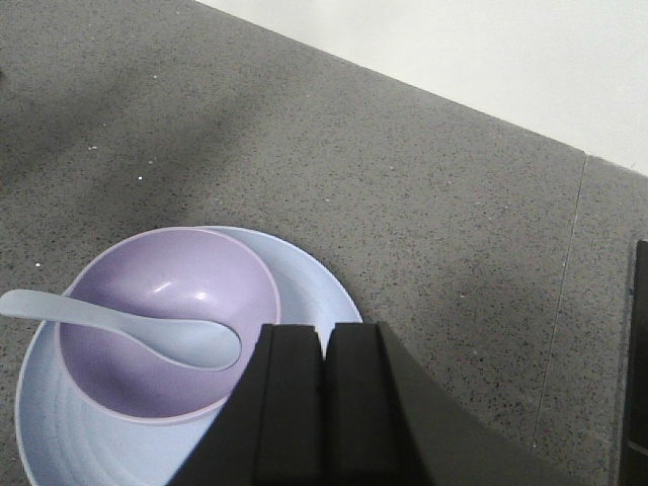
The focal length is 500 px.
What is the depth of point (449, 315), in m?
0.411
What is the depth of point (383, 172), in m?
0.505
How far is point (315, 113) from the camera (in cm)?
54.7
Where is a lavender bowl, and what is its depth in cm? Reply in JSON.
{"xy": [167, 272], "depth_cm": 36.4}
